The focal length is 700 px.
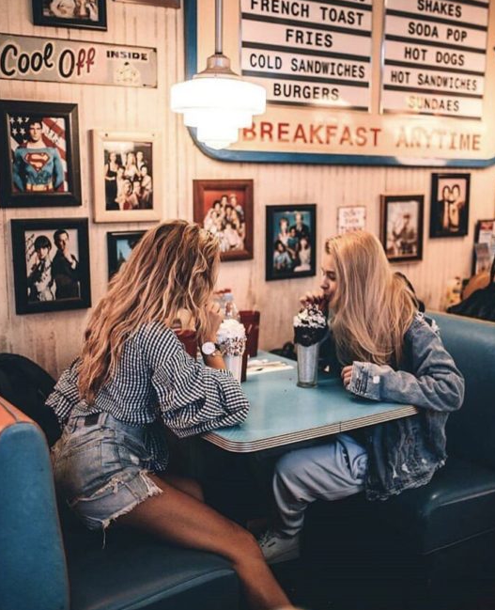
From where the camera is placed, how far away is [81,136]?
2.84 m

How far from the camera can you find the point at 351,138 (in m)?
3.61

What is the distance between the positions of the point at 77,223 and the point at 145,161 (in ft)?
1.33

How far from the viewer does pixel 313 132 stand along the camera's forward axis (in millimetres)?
3461

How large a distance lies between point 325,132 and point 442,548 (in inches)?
80.2

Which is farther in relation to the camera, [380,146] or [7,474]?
[380,146]

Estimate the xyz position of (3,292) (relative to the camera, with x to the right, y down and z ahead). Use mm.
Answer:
(-960, -48, 2741)

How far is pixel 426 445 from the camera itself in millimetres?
2473

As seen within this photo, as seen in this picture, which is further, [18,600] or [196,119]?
[196,119]

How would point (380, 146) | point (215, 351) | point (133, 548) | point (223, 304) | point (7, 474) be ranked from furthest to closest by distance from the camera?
point (380, 146)
point (223, 304)
point (215, 351)
point (133, 548)
point (7, 474)

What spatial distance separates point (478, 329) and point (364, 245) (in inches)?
25.6

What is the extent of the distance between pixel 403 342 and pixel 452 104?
2045 mm

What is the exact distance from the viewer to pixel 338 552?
2865mm

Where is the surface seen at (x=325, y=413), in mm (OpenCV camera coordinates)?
(254, 352, 2273)

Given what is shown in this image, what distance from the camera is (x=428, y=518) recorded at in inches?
95.4

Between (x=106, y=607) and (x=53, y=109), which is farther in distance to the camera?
(x=53, y=109)

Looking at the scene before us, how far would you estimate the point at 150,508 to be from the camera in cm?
204

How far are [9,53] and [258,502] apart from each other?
209 cm

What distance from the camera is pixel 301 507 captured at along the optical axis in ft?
8.32

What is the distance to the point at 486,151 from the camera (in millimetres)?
4212

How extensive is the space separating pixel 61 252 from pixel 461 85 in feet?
8.31

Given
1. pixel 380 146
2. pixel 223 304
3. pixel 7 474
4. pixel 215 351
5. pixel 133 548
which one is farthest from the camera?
pixel 380 146

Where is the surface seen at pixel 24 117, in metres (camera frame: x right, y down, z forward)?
(-0.85, -0.72, 2.68)
